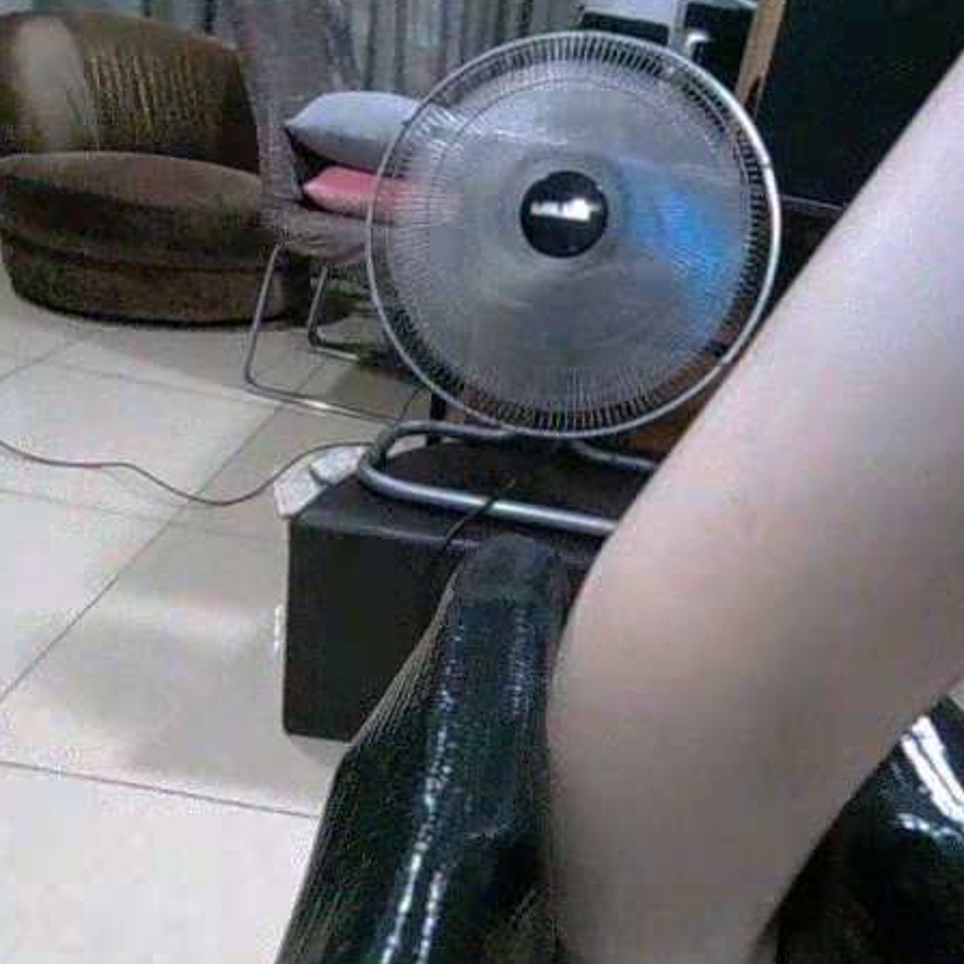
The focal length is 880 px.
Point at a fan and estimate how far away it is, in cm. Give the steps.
Location: (570, 233)
Opposite edges: (521, 518), (609, 35)
Span in pixels = √((609 − 521)² + (518 − 35)²) = 491 px
Real span ≈ 50.2 cm
Depth = focal length × real span / span in pixels = 880 × 50.2 / 491 = 90.0 cm
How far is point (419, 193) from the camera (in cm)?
90.0
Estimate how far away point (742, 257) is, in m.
0.874
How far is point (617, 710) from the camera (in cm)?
6.1
